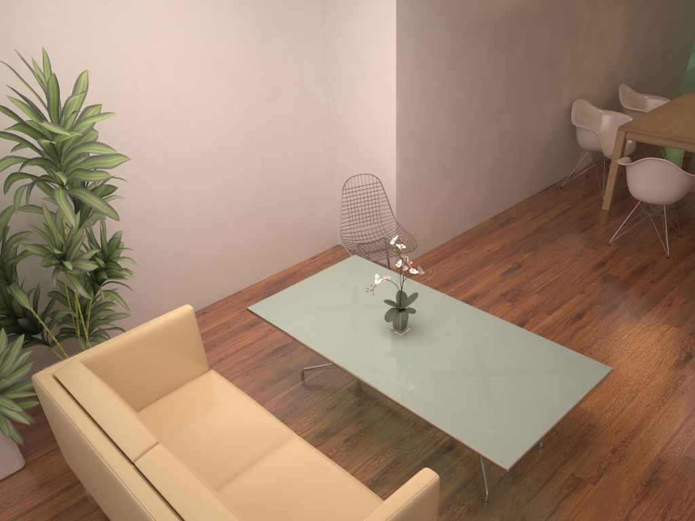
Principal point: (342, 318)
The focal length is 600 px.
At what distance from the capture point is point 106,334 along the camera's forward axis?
3.94m

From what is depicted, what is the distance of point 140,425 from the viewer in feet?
8.02

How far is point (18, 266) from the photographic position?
12.0 feet

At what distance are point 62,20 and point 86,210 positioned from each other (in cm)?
106

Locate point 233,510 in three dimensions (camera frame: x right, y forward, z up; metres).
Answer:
(-0.39, 2.10, -0.67)

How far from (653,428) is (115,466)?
289cm

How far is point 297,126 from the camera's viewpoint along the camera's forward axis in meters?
4.73

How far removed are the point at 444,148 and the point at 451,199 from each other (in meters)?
0.51

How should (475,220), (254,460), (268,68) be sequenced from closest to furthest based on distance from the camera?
1. (254,460)
2. (268,68)
3. (475,220)

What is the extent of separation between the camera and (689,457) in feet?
10.7

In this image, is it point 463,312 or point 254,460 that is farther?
point 463,312

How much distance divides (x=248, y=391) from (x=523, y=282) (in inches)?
95.1

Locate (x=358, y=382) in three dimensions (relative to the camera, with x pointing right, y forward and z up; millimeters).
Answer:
(101, 3900, -419)

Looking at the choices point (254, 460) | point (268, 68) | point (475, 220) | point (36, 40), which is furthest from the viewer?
point (475, 220)

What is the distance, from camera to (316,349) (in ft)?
10.8

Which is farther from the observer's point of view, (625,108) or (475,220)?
(625,108)

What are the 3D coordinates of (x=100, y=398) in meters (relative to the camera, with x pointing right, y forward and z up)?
(-1.06, 2.60, -0.35)

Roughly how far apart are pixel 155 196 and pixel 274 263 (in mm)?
1274

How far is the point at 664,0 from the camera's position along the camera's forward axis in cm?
674

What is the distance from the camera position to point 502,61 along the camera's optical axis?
507 centimetres

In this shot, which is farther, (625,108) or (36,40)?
(625,108)

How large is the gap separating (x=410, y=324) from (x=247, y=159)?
198 cm

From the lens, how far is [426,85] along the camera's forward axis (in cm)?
452
